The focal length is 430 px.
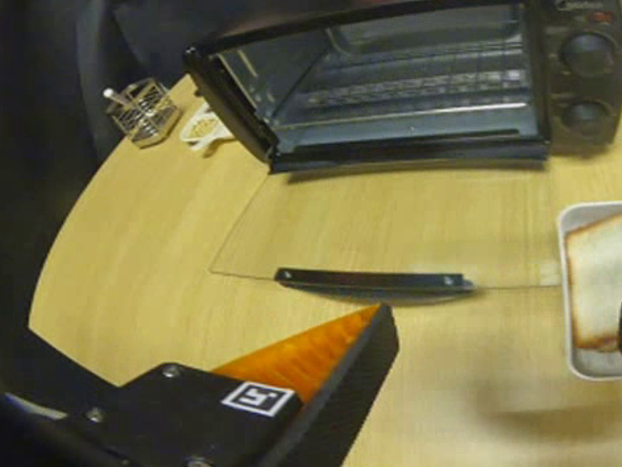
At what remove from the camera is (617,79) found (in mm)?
230

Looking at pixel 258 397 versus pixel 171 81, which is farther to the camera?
pixel 171 81

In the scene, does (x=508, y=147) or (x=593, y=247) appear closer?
(x=593, y=247)

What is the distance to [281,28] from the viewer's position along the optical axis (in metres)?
0.31

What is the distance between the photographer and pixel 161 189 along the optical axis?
0.61 m

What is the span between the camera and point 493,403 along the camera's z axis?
25.7 cm

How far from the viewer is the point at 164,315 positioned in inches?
17.68

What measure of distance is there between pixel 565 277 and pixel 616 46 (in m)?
0.19

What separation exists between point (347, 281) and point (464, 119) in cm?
20.9

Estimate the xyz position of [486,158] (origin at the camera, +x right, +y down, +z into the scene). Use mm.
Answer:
(164, -80, 374)

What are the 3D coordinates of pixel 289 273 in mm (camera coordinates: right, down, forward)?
(-20, 39, 375)

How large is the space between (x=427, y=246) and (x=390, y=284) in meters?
0.06

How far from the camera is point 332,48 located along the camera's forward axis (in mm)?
529

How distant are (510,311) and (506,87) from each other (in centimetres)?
25.8

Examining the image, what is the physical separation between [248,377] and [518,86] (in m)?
0.40

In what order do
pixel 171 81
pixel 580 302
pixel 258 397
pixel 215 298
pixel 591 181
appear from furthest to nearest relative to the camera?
pixel 171 81, pixel 215 298, pixel 591 181, pixel 580 302, pixel 258 397

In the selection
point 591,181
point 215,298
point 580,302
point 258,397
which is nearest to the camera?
point 258,397

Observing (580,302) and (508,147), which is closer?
(580,302)

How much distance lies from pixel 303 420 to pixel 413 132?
36.6 centimetres

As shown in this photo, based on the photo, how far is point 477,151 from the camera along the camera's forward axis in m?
0.35

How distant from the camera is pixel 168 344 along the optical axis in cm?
42.4

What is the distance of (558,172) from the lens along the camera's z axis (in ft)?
1.08

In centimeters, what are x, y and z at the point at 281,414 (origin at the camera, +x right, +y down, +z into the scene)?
(-1.2, 4.7, 9.3)
